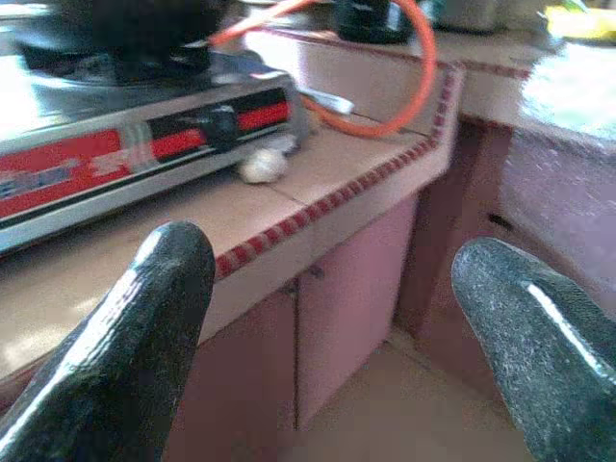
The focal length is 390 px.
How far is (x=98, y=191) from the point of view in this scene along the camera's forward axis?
0.323 m

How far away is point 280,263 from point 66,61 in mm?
306

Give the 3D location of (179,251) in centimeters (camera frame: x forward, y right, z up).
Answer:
(8.3, -2.8, -0.5)

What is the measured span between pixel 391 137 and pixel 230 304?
1.143 feet

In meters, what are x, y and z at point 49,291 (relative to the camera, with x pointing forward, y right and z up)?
(0.288, -0.195, -0.046)

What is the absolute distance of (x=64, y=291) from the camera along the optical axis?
0.289m

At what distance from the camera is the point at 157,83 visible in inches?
16.57

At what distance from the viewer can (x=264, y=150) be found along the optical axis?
1.411 feet

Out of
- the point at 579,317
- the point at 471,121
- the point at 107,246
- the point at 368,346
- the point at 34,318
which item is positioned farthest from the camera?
the point at 368,346

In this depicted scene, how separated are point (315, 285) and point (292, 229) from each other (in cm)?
21.1

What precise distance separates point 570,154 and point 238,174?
16.44 inches

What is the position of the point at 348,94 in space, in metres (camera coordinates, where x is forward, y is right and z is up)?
(0.632, 0.057, 0.217)

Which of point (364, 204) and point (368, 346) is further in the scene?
point (368, 346)

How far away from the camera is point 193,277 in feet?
0.277

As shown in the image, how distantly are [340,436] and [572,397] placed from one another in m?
0.908

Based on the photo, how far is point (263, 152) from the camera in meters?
0.426

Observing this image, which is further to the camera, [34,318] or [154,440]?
[34,318]

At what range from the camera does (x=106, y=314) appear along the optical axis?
63mm

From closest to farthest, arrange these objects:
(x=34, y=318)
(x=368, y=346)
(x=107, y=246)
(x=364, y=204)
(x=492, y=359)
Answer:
(x=492, y=359) < (x=34, y=318) < (x=107, y=246) < (x=364, y=204) < (x=368, y=346)

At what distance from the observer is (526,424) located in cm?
7.3

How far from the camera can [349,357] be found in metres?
0.864

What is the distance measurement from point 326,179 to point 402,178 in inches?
4.60

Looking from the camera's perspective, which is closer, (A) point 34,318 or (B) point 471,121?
(A) point 34,318
